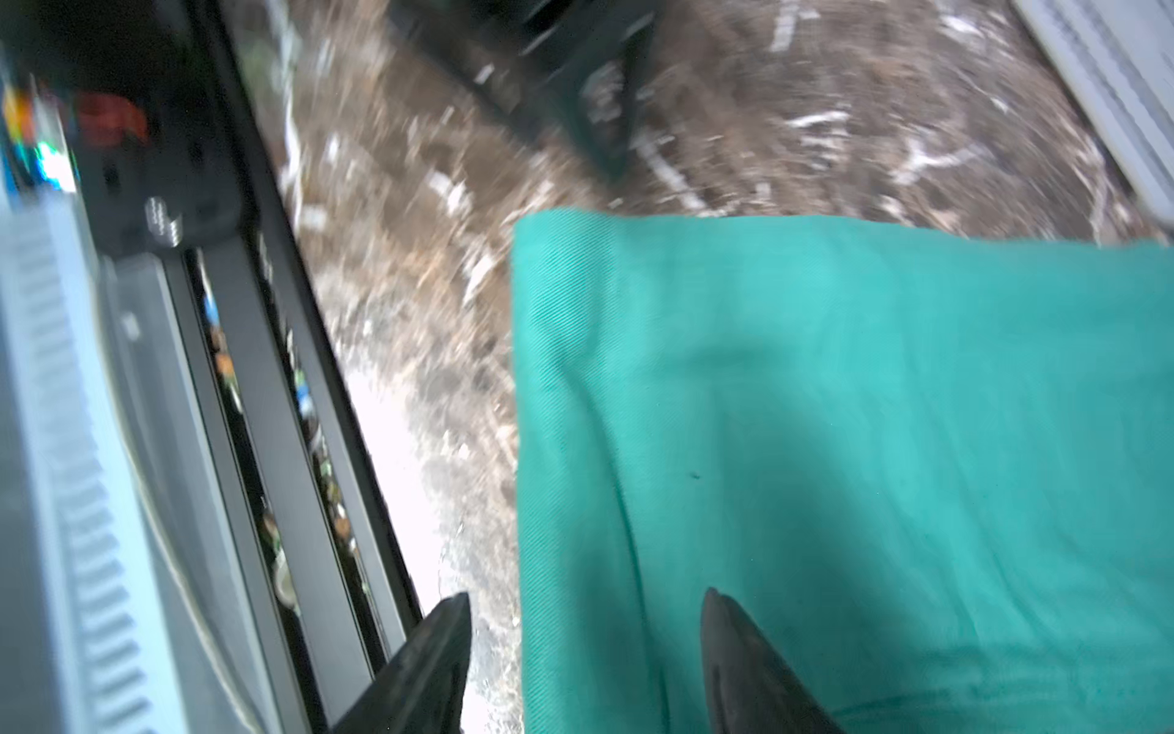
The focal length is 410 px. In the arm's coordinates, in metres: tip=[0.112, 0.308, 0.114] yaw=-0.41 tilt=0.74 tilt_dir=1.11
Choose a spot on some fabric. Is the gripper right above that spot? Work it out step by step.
Fabric: at (850, 421)
Where the gripper would land: (572, 559)
Gap right in the image ≈ 0.136 m
Gap up in the image ≈ 0.059 m
Image right, in the arm's axes = (cos(yaw), sin(yaw)) = (cos(-0.41), sin(-0.41)) = (0.917, -0.399)
Image up, in the arm's axes = (-sin(yaw), cos(yaw)) = (0.399, 0.917)
Move = gap right × image right + gap up × image up = 0.136 × (0.917, -0.399) + 0.059 × (0.399, 0.917) = (0.148, 0.000) m
New position = tip + move = (0.112, 0.308) + (0.148, 0.000) = (0.260, 0.308) m
Distance to move = √(0.148² + 0.000²) = 0.148 m
Lined up (within 0.02 m)? 0.148 ≥ 0.02, so no
